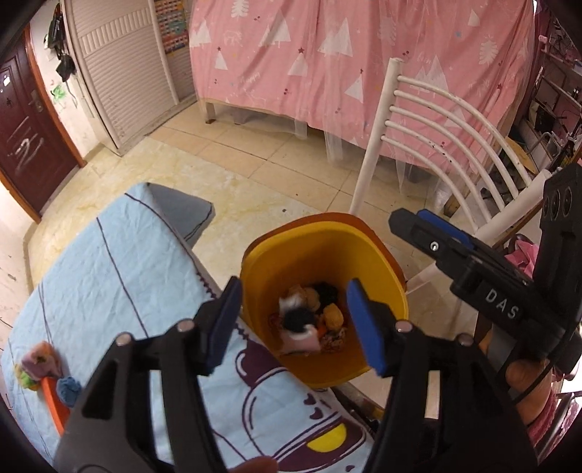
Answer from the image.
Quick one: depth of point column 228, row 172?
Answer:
131.0 centimeters.
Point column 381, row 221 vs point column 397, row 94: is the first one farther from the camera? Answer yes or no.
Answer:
Yes.
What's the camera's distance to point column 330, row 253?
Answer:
38.4 centimeters.
